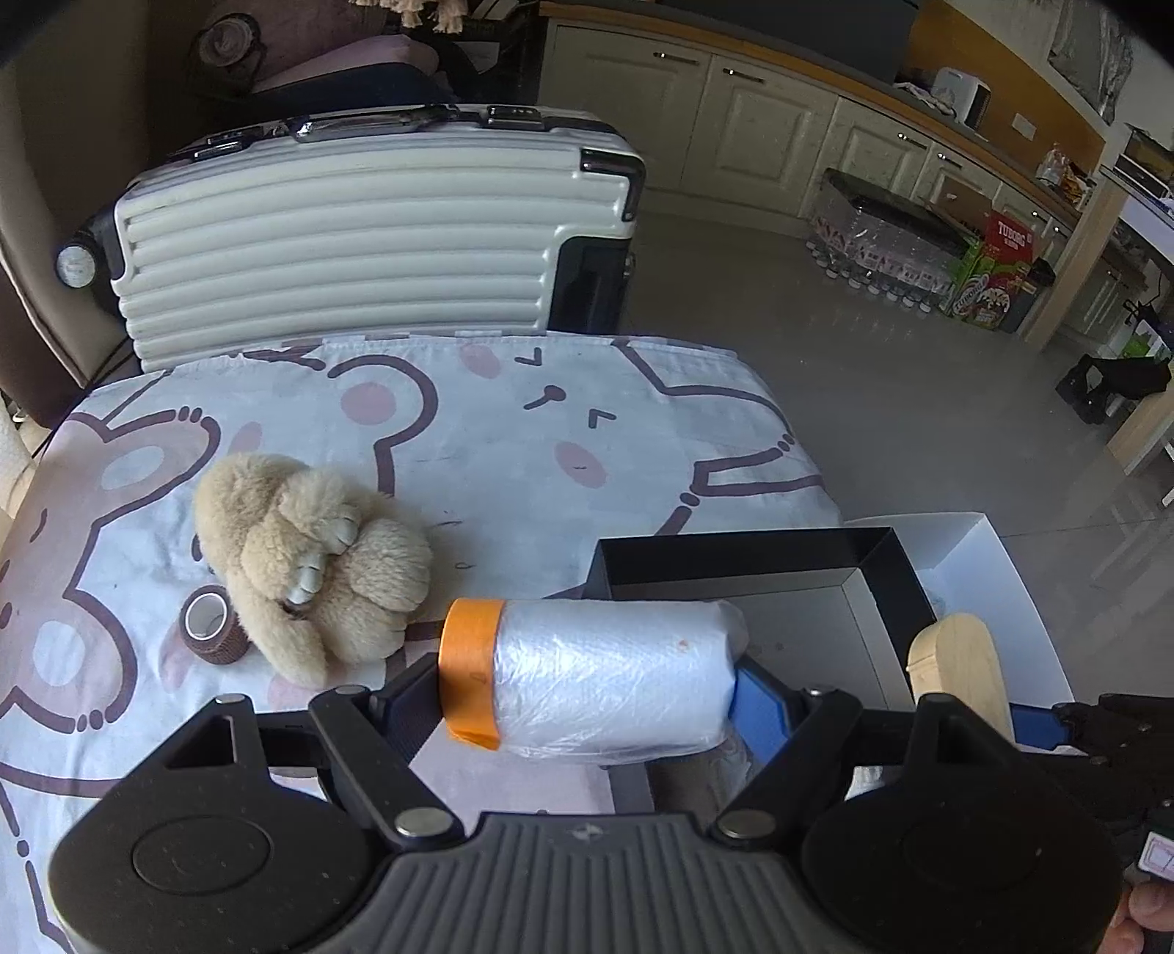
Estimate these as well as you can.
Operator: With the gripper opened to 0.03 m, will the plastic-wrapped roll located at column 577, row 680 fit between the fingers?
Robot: no
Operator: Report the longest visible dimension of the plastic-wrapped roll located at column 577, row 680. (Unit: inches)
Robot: Best guess, 2.9 in.
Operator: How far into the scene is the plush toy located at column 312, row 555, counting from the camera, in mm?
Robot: Roughly 247 mm.
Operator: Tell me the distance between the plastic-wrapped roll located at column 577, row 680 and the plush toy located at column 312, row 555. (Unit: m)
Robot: ~0.179 m
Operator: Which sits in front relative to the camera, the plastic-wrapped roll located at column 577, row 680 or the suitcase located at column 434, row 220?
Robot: The plastic-wrapped roll is closer to the camera.
